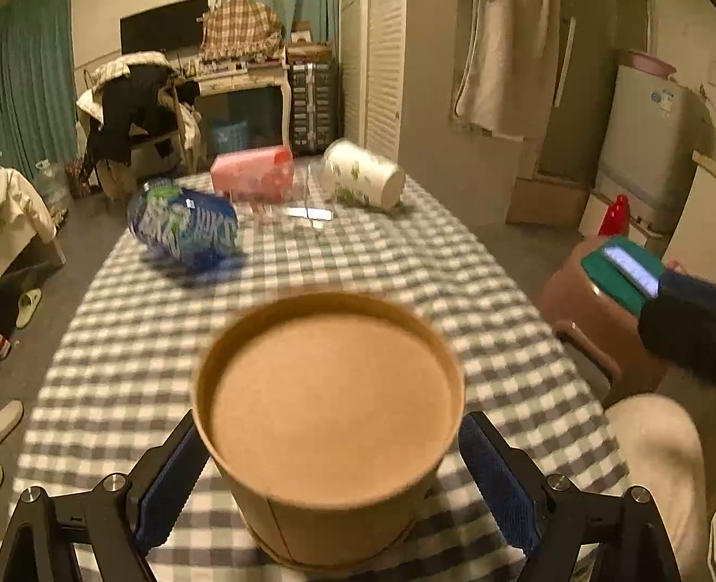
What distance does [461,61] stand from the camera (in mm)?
1025

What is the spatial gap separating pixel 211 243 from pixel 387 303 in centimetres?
20.9

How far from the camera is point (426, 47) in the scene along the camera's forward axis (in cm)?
97.3

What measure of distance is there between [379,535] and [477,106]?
141.8 centimetres

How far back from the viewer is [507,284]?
0.27m

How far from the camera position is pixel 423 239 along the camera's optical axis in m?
0.32

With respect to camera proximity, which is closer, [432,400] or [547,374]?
[432,400]

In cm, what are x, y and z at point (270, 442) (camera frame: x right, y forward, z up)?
(-2.1, 7.3, -3.7)

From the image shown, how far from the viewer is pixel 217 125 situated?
214.3 centimetres

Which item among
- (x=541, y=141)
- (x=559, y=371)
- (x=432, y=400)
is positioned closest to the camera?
(x=432, y=400)

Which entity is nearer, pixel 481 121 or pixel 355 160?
pixel 355 160

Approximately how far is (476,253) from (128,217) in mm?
344

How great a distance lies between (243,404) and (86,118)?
6.782ft

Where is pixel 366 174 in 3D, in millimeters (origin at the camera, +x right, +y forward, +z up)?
(10, 347, 127)

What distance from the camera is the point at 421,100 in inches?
43.70

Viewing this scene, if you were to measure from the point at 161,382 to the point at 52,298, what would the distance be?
1.46m

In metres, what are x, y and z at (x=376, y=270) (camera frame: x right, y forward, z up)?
(0.015, 0.277, 0.017)

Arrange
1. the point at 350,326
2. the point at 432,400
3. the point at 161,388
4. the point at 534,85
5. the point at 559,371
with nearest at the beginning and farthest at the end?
the point at 432,400
the point at 350,326
the point at 161,388
the point at 559,371
the point at 534,85

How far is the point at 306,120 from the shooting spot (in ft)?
6.82

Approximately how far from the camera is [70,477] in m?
0.11

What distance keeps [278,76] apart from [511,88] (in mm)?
1508

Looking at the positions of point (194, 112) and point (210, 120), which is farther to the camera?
point (210, 120)

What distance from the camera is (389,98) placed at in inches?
53.85
